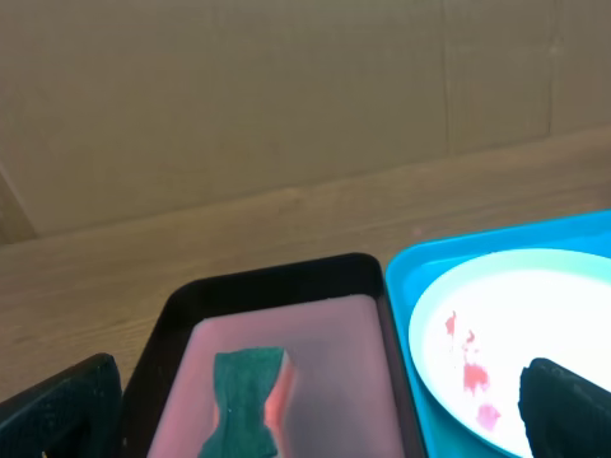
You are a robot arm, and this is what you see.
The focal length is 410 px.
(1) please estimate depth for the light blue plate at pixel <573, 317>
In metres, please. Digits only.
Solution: 0.295
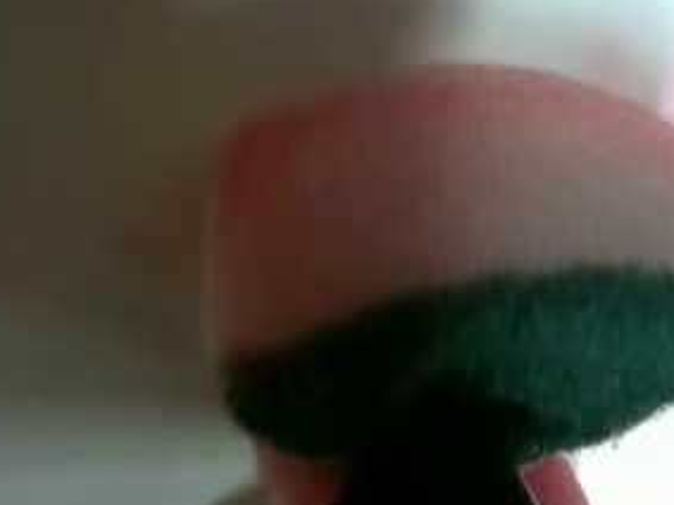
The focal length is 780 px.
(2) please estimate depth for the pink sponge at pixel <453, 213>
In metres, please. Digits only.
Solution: 0.086
